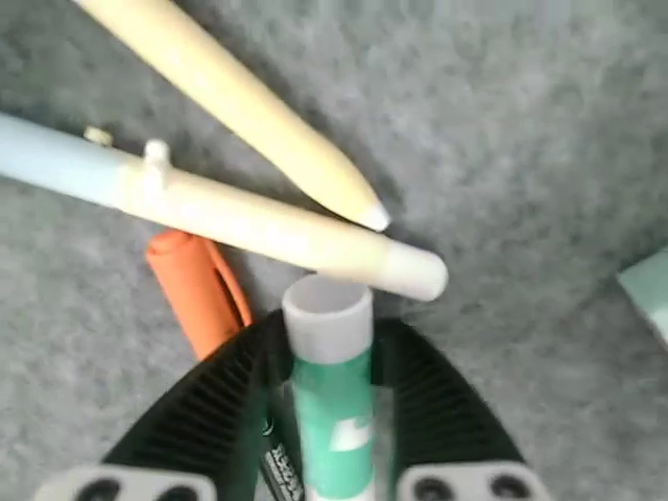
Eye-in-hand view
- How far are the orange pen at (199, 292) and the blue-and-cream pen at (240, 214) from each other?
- approx. 0.024m
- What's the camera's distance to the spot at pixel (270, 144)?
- approx. 0.096m
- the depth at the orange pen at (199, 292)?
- approx. 0.114m
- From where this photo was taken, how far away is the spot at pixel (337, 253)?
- approx. 0.107m
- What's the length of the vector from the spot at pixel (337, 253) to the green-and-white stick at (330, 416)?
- approx. 0.042m
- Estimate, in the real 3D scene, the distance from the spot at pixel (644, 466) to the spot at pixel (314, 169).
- approx. 0.133m
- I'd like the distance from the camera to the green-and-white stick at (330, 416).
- approx. 0.117m
